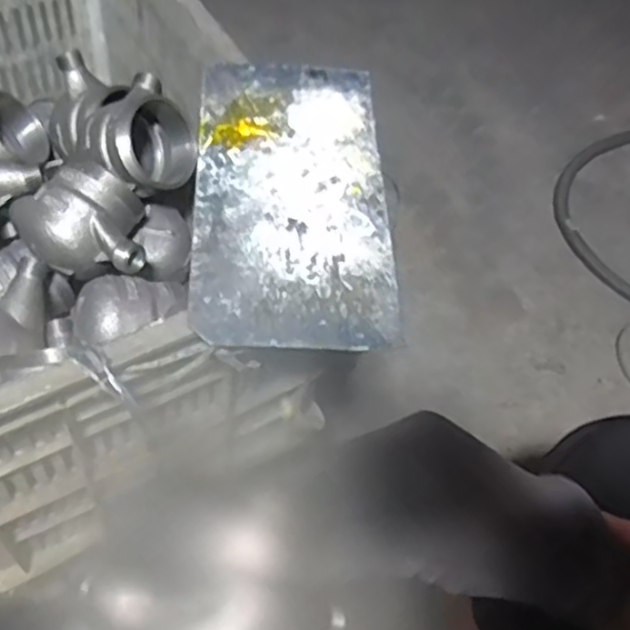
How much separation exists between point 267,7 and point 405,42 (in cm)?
27.7

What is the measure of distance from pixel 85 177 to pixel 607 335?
0.796 m

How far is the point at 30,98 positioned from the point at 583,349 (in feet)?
2.599

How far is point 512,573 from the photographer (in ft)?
0.893

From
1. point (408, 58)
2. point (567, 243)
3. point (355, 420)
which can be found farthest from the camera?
point (408, 58)

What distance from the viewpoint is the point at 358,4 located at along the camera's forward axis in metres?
1.387

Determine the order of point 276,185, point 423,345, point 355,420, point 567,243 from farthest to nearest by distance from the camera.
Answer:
1. point 567,243
2. point 423,345
3. point 355,420
4. point 276,185

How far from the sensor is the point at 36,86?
2.382 ft

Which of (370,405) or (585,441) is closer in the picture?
(585,441)

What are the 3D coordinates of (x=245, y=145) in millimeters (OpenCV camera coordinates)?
(-45, -110, 467)

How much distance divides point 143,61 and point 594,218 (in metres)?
0.786

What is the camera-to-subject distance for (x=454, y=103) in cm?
131.3

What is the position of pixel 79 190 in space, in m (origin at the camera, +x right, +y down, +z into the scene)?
(-0.185, -0.098, 0.556)

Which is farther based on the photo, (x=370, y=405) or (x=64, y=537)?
(x=370, y=405)

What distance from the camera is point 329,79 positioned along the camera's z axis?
1.685 ft

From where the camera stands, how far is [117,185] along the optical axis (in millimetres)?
570

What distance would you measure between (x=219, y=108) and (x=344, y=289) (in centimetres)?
16.5

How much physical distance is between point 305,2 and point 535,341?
0.805 meters

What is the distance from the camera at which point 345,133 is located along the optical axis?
0.487 metres

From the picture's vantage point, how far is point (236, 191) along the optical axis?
1.455 ft

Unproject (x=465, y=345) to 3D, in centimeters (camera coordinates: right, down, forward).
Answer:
(21.4, 4.3, 104.0)

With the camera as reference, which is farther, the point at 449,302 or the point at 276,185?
the point at 449,302

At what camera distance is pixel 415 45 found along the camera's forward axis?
1.347m
